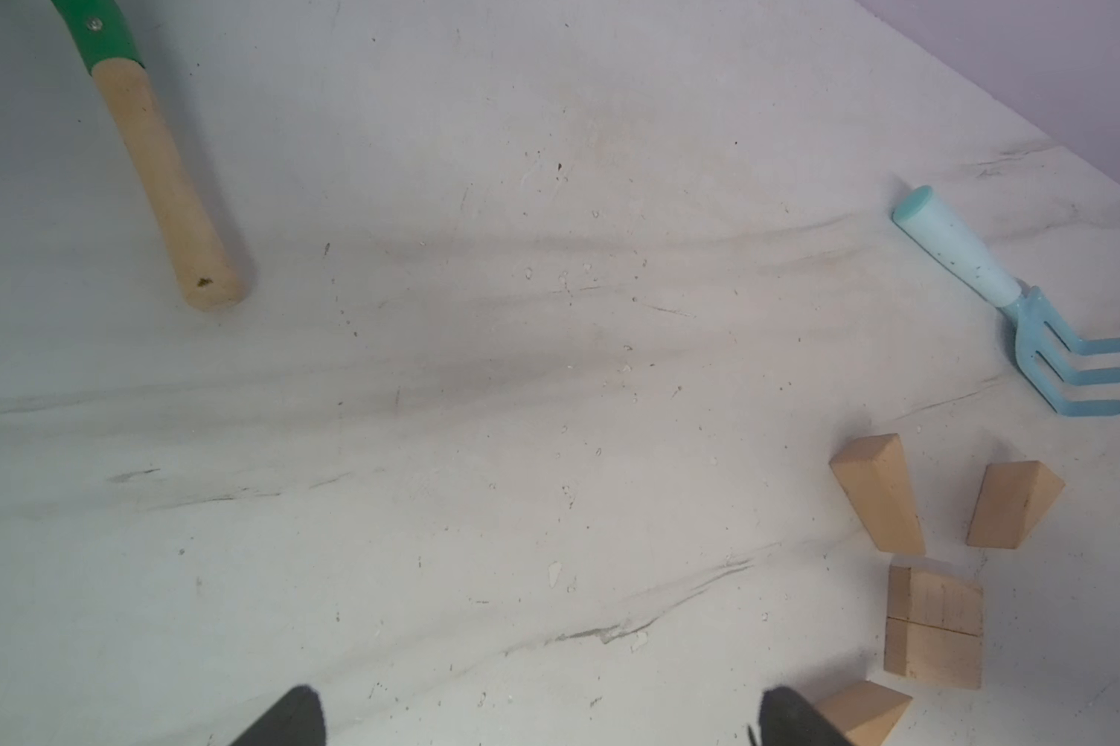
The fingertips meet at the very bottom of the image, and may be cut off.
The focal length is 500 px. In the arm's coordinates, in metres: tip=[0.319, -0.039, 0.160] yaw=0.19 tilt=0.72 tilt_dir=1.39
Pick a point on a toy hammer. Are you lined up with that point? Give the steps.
Toy hammer: pixel (162, 169)
Spot straight below the gripper: (452, 611)
Offset right in the image ≈ -0.121 m
Offset up in the image ≈ 0.163 m
Image right, in the arm's axes = (cos(yaw), sin(yaw)) = (cos(0.19), sin(0.19)) = (0.982, 0.189)
Image up, in the arm's axes = (-sin(yaw), cos(yaw)) = (-0.189, 0.982)
Move = offset right × image right + offset up × image up = -0.121 × (0.982, 0.189) + 0.163 × (-0.189, 0.982) = (-0.150, 0.137) m
New position = tip + move = (0.319, -0.039) + (-0.150, 0.137) = (0.169, 0.098) m
Distance to move = √((-0.150)² + 0.137²) = 0.203 m
Lined up (within 0.02 m)? 0.203 ≥ 0.02, so no
